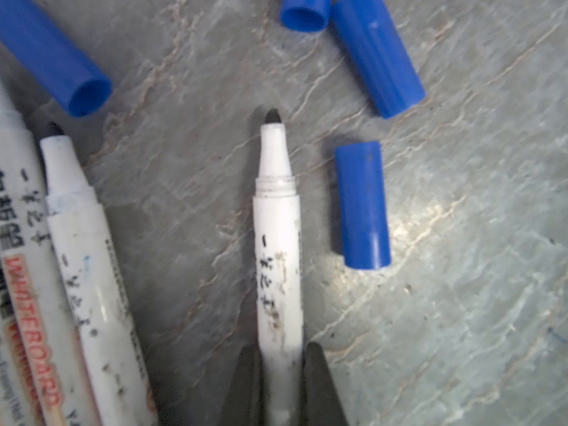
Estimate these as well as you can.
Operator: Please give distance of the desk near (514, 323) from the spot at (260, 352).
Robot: approximately 88 mm
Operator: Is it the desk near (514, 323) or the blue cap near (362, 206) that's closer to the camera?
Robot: the blue cap
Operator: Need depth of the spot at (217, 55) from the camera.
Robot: approximately 88 mm
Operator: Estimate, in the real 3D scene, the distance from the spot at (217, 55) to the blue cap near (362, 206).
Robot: approximately 60 mm
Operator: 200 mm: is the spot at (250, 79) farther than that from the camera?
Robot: nope
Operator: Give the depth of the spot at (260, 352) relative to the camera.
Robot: approximately 90 mm
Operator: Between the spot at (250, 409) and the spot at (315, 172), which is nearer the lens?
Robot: the spot at (250, 409)
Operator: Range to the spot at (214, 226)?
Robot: approximately 95 mm
